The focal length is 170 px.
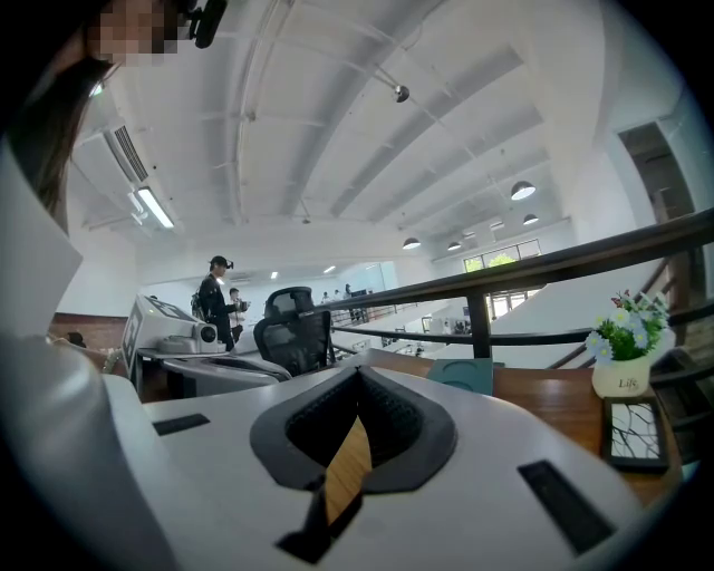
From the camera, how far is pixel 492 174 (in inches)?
122.27

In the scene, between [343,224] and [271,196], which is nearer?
[271,196]

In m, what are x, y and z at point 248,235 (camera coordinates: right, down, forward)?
(-2.759, -1.283, 3.735)

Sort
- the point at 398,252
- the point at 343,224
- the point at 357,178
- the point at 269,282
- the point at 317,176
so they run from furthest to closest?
the point at 398,252, the point at 343,224, the point at 269,282, the point at 357,178, the point at 317,176

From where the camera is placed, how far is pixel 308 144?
237.2cm

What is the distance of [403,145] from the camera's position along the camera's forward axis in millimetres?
2649

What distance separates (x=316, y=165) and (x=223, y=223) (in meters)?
2.764

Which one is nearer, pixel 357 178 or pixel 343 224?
pixel 357 178

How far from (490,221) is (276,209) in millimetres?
6410

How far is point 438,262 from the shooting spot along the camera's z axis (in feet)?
20.268

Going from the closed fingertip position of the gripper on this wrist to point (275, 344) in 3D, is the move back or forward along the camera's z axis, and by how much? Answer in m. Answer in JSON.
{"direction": "forward", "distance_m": 0.656}

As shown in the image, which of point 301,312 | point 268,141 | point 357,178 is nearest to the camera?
point 301,312

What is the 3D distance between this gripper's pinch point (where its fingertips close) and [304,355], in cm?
93.6

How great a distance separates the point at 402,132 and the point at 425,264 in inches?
175.36

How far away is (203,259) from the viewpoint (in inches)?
127.32

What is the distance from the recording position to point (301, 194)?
11.312 feet

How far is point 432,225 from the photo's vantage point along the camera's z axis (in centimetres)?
574.1

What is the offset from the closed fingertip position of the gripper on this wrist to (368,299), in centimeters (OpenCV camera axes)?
(6.7, 1.8, 83.8)

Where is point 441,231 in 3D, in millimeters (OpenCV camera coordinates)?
(3123, -2086, 5835)

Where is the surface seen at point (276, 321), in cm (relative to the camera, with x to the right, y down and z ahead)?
(-38.9, 16.6, 75.1)

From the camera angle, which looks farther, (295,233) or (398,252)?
(398,252)

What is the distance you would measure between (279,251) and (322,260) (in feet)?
3.865

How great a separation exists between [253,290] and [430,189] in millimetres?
5385

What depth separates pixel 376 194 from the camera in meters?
4.156

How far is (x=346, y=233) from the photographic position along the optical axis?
192.21 inches

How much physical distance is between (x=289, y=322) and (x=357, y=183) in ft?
13.099

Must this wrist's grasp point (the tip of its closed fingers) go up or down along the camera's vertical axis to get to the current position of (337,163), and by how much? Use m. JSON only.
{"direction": "up", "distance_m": 2.564}
